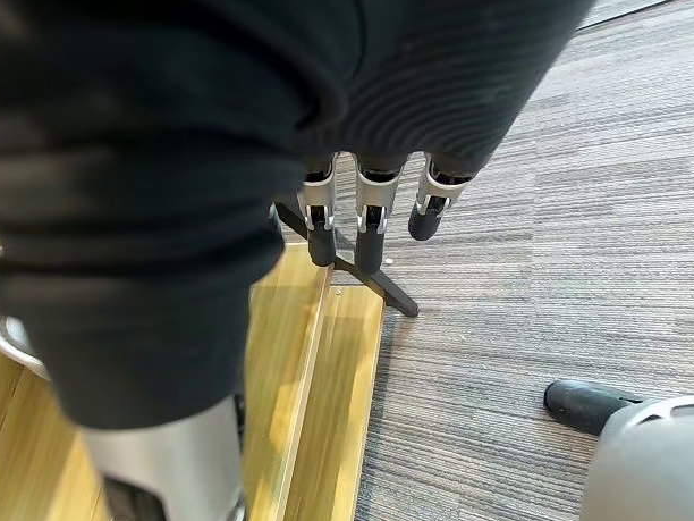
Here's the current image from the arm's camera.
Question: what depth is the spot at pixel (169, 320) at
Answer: ~4.9 centimetres

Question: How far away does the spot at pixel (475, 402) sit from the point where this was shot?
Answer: ~52.3 centimetres

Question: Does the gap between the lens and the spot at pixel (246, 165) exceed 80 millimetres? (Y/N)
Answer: N

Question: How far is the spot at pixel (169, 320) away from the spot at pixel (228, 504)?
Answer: ~4.2 centimetres

